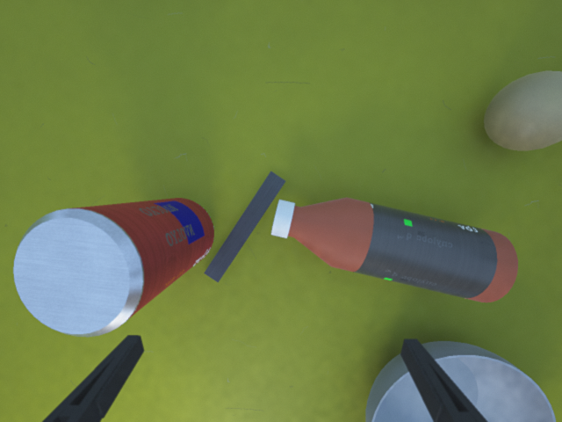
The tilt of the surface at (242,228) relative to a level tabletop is 0 degrees.
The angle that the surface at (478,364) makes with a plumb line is 55 degrees.
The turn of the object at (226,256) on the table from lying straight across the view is 56 degrees.
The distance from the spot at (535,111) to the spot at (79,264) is 0.292 m.
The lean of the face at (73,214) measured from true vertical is 46 degrees.
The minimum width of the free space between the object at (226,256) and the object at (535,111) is 0.170 m.
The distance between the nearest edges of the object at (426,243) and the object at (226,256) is 0.014 m.
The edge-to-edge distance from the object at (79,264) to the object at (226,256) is 0.007 m.
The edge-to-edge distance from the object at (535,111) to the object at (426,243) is 0.067 m.
